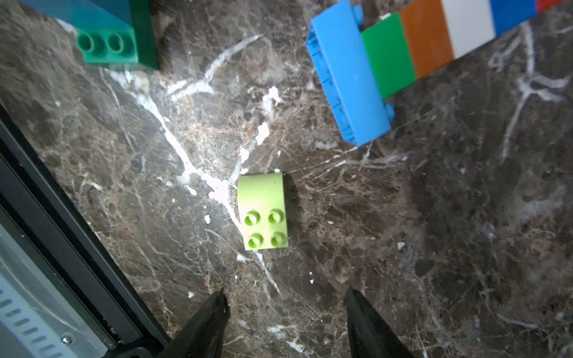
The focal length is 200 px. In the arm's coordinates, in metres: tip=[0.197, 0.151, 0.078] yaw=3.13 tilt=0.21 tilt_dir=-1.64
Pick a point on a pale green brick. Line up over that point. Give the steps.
Pale green brick: pixel (263, 214)
Going straight down, the gripper lands at: (284, 242)
Gap right in the image ≈ -0.014 m
Gap up in the image ≈ 0.021 m
Image right, in the arm's axes = (cos(yaw), sin(yaw)) = (cos(3.13), sin(3.13)) = (-1.000, 0.012)
Image up, in the arm's axes = (-sin(yaw), cos(yaw)) = (-0.012, -1.000)
Move = gap right × image right + gap up × image up = -0.014 × (-1.000, 0.012) + 0.021 × (-0.012, -1.000) = (0.014, -0.021) m
New position = tip + move = (0.197, 0.151) + (0.014, -0.021) = (0.211, 0.130) m
Distance to move = √(0.014² + (-0.021)²) = 0.025 m
Lined up already (within 0.02 m)? 0.025 ≥ 0.02, so no
